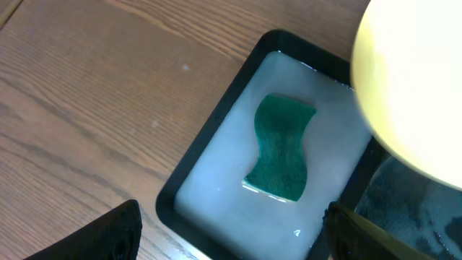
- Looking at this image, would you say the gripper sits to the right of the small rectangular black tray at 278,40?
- No
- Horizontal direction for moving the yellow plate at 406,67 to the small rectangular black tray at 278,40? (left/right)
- Left
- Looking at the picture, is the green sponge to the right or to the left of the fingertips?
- Right
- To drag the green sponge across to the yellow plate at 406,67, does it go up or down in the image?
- Up
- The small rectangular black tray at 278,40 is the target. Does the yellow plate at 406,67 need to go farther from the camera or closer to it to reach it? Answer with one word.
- Farther
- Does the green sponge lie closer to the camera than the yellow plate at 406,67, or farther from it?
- Farther
